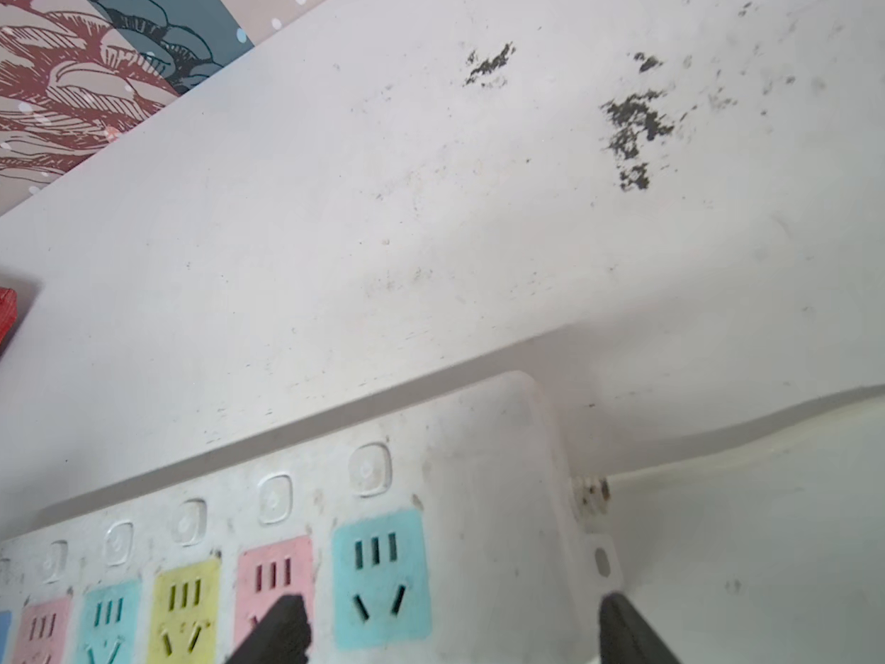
### Distance, please: fingertips to the white power strip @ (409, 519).
From the fingertips, the distance to the white power strip comes to 5.8 cm.

